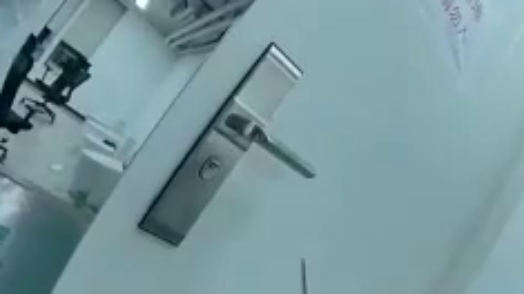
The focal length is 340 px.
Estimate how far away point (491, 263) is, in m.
0.873
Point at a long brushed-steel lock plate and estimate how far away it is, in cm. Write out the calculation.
Location: (215, 154)
Edges: (157, 234), (286, 56)
Apparent size = sqrt((286 - 157)^2 + (234 - 56)^2) = 220 px
Actual size: about 33.4 cm
Depth = focal length * actual size / apparent size = 340 * 33.4 / 220 = 51.6 cm
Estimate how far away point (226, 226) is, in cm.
53.0
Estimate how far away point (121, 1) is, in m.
3.854
